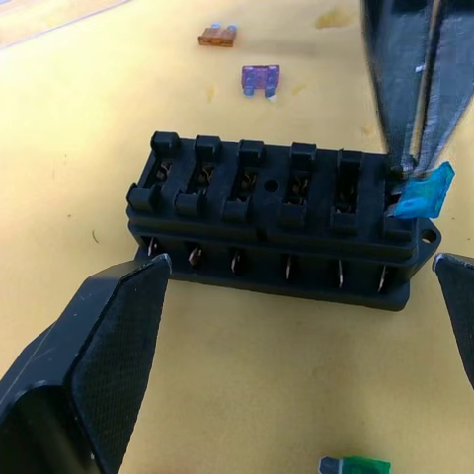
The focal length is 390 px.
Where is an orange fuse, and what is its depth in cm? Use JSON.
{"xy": [218, 37], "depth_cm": 21.6}
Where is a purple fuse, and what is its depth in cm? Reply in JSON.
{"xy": [259, 80], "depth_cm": 19.2}
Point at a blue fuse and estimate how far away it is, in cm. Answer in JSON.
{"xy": [424, 193], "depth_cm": 10.1}
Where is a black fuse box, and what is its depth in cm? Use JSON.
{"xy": [276, 211], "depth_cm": 12.1}
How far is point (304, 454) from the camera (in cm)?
11.1
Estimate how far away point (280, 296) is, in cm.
14.0
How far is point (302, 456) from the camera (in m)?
0.11
